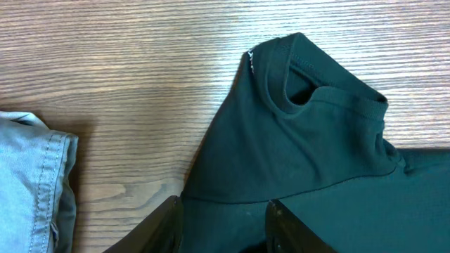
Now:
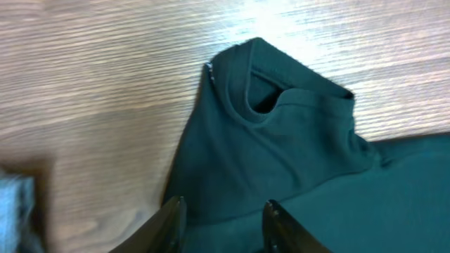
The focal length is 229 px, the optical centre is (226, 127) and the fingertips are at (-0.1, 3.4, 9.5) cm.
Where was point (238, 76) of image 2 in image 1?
[277, 68]
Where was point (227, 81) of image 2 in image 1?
[267, 71]
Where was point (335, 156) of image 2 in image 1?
[359, 157]
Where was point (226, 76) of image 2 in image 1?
[266, 66]
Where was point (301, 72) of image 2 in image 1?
[337, 71]
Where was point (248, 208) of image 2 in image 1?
[267, 195]
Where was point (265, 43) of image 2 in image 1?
[306, 39]
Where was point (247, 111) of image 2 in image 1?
[283, 100]
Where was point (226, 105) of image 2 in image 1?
[263, 93]
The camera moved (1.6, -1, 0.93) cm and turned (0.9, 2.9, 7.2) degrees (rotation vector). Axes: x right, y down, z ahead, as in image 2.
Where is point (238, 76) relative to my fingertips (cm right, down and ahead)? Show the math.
In image 1: (277, 68)
Lens distortion: small
With the camera's turn undone = (277, 68) rotated by (-0.9, -2.9, -7.2) degrees = (257, 67)
Parallax in x = 257 - 238 = 19 px
Pixels from centre = 257 - 226 = 31 px
Depth = (focal length · move right - pixels from centre · move ahead) / parallax = (229 · 1.6 - 31 · 0.93) / 19 = (366.4 - 28.83) / 19 = 337.57 / 19 = 17.8 cm
Right of the camera = (x - centre x) · depth / focal length = (238 - 226) · 17.8 / 229 = 0.9 cm
Down from the camera = (y - centre y) · depth / focal length = (76 - 127) · 17.8 / 229 = -4.0 cm
Offset = (right, down, depth) - fingertips = (0.9, -4.0, 17.8) - (-0.1, 3.4, 9.5) = (1.0, -7.4, 8.3) cm
Between the fingers? no
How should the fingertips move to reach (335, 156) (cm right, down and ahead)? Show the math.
In image 1: (359, 157)
Lens distortion: small
With the camera's turn undone = (359, 157) rotated by (-0.9, -2.9, -7.2) degrees = (347, 144)
Parallax in x = 347 - 335 = 12 px
Pixels from centre = 347 - 226 = 121 px
Depth = (focal length · move right - pixels from centre · move ahead) / parallax = (229 · 1.6 - 121 · 0.93) / 12 = (366.4 - 112.53) / 12 = 253.87 / 12 = 21.2 cm
Right of the camera = (x - centre x) · depth / focal length = (335 - 226) · 21.2 / 229 = 10.1 cm
Down from the camera = (y - centre y) · depth / focal length = (156 - 127) · 21.2 / 229 = 2.7 cm
Offset = (right, down, depth) - fingertips = (10.1, 2.7, 21.2) - (-0.1, 3.4, 9.5) = (10.2, -0.7, 11.7) cm
Between the fingers? no
